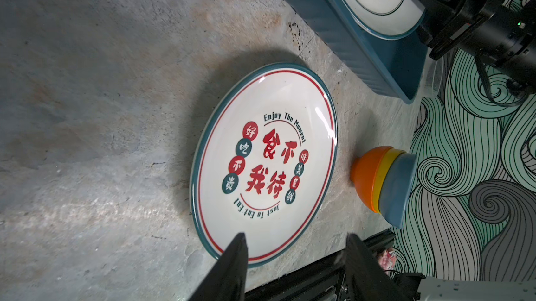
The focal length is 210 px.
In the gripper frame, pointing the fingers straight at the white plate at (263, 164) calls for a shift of 3.2 centimeters to the left and 5.4 centimeters down.
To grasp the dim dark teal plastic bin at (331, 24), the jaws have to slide right.
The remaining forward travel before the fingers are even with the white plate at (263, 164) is 12.6 centimeters.
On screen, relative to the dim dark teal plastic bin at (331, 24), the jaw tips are lower.
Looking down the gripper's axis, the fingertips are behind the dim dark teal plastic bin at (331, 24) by 16.3 centimeters.
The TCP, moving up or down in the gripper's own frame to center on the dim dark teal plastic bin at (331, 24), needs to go 7.4 centimeters up.
